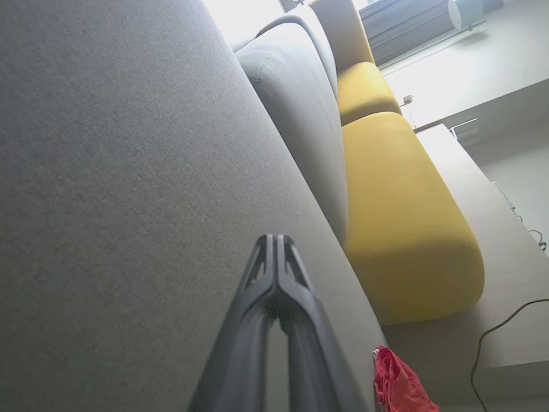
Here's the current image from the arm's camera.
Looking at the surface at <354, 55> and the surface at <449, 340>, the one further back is the surface at <354, 55>.
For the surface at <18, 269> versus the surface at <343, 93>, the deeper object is the surface at <343, 93>.
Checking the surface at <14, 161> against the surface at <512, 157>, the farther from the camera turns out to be the surface at <512, 157>.
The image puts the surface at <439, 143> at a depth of 6 ft.
